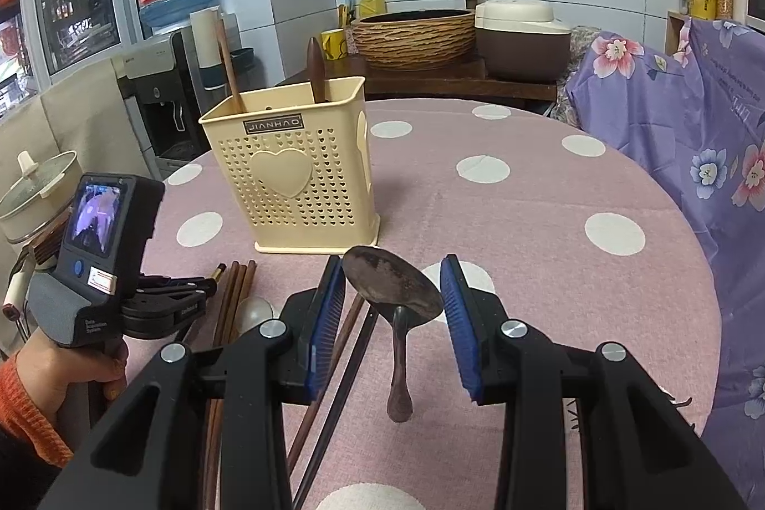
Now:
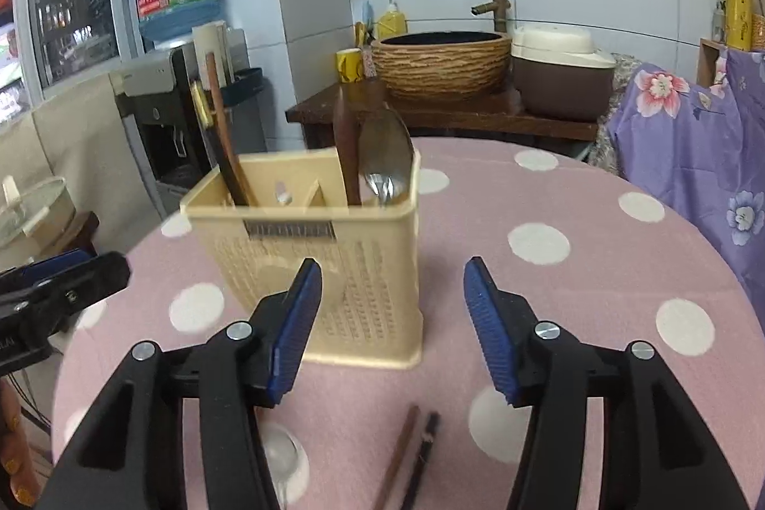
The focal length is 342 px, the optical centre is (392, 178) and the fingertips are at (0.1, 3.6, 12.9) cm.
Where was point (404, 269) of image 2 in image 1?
[352, 149]
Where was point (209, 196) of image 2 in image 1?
[217, 112]
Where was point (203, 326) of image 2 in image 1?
[204, 242]
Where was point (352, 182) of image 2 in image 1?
[319, 96]
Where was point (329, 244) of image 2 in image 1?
[300, 131]
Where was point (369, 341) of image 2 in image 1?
[333, 227]
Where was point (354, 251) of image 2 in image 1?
[316, 137]
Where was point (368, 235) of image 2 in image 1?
[324, 120]
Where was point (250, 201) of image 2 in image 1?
[248, 112]
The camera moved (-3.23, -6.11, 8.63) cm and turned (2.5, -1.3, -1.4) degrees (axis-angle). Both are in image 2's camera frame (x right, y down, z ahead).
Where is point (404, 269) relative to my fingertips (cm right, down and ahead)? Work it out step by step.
Match in image 1: (352, 149)
Lens distortion: small
Without the rotation = (352, 149) rotated by (-2.5, 1.3, 1.4) degrees = (360, 163)
Shift in y = 163 - 269 = -106 px
Pixels from centre = 163 - 178 = -15 px
Depth = (focal length * move down - pixels from centre * move ahead) / shift = (342 * (-6.11) - (-15) * 8.63) / (-106) = (-2089.62 - (-129.45)) / (-106) = -1960.17 / (-106) = 18.5 cm
Right of the camera ~ 0.7 cm
Down from the camera ~ 5.1 cm
From the fingertips = (right, down, depth) - fingertips = (0.7, 5.1, 18.5) - (0.1, 3.6, 12.9) = (0.6, 1.5, 5.6) cm
Is that point where the fingertips would close? no
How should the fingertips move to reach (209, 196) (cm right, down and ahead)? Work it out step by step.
Match in image 1: (217, 112)
Lens distortion: too large to triangulate
Depth ~ 20.4 cm
Right of the camera ~ -12.2 cm
Down from the camera ~ 1.2 cm
From the fingertips = (right, down, depth) - fingertips = (-12.2, 1.2, 20.4) - (0.1, 3.6, 12.9) = (-12.3, -2.4, 7.5) cm
Is that point where the fingertips would close? no
